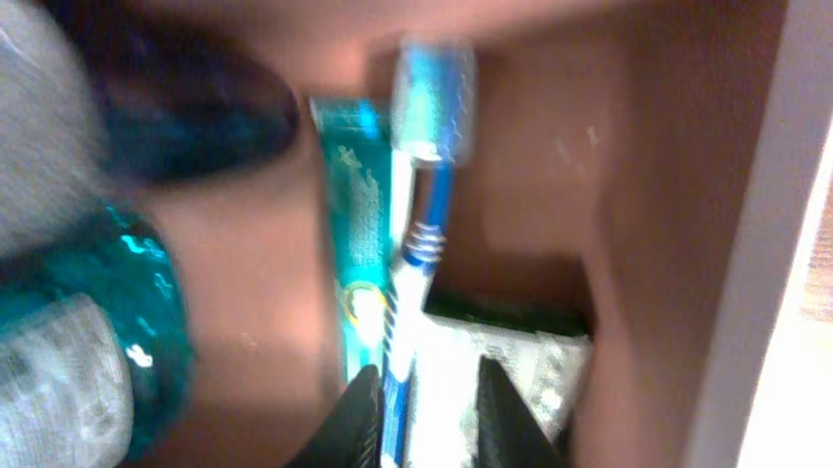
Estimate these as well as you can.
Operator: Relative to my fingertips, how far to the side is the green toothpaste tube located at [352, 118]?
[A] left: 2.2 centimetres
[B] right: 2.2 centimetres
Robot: A
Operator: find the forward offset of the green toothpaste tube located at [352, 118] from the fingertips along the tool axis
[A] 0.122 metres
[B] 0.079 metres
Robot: B
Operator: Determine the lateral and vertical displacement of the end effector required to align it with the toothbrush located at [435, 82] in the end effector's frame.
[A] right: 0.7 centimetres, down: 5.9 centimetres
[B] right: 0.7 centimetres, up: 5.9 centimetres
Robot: B
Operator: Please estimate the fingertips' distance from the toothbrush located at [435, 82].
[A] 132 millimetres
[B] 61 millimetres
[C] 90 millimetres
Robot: C
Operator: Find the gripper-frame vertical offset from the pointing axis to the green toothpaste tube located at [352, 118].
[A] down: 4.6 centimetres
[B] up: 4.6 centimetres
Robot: B
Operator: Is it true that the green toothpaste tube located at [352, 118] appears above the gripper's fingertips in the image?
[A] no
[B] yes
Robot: B
